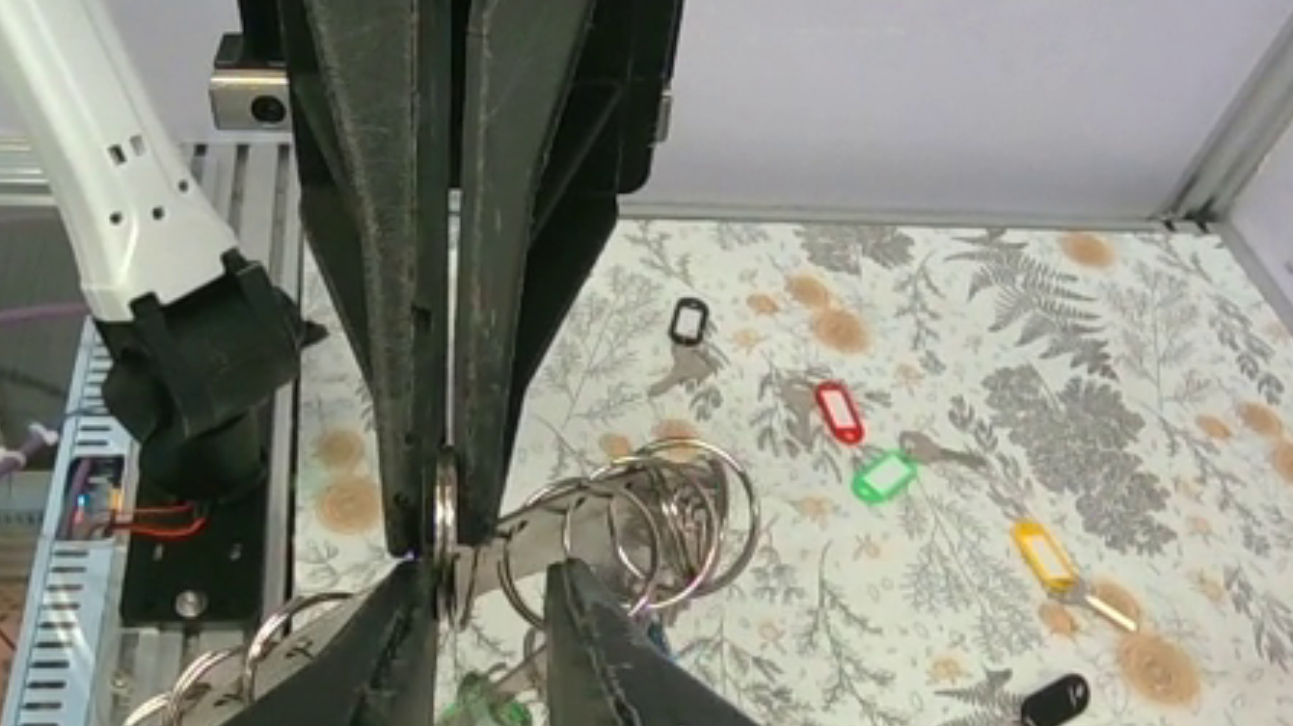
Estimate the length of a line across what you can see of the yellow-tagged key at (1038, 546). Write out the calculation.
True size ≈ 4.6 cm
Edges: (1021, 520), (1066, 588)
Size in the image = √((1066 − 1021)² + (588 − 520)²) = 82 px
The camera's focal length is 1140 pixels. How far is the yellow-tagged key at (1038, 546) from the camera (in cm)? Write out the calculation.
Distance = focal length × true size ÷ size in the image = 1140 × 4.6 ÷ 82 = 64.0 cm
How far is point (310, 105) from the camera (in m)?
0.157
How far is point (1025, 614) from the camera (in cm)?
62.7
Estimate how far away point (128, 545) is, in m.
0.594
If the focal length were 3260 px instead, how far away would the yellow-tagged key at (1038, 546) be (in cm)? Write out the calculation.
Distance = focal length × true size ÷ size in the image = 3260 × 4.6 ÷ 82 = 182.9 cm
